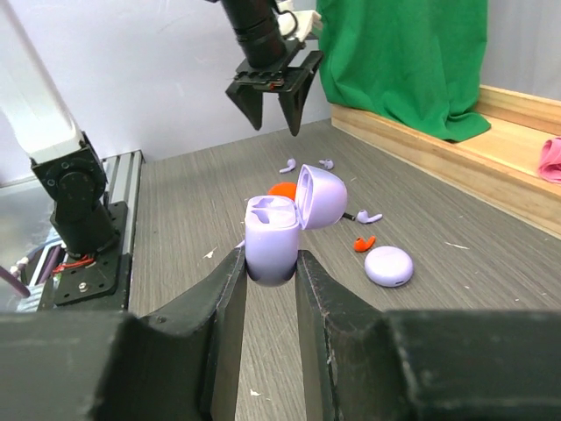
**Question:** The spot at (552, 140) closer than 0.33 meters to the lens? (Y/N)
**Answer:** N

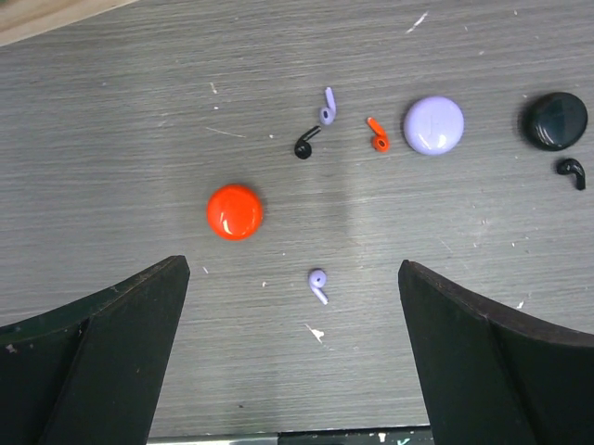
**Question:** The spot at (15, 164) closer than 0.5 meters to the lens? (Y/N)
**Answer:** Y

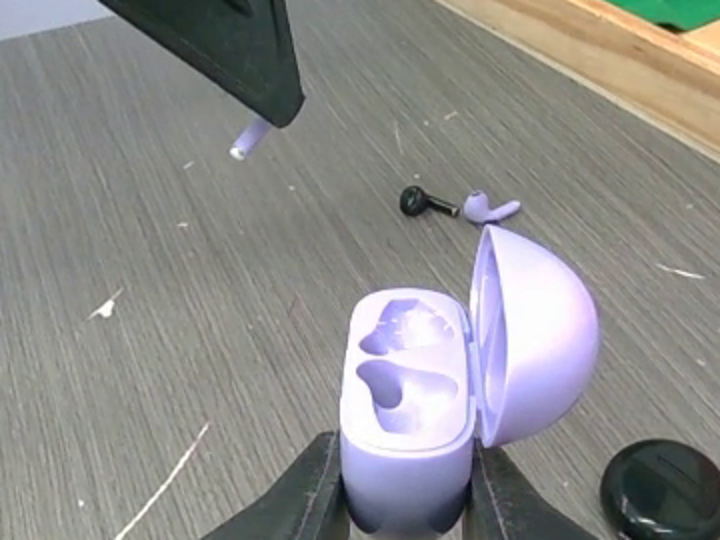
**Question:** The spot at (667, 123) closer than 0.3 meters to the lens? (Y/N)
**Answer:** N

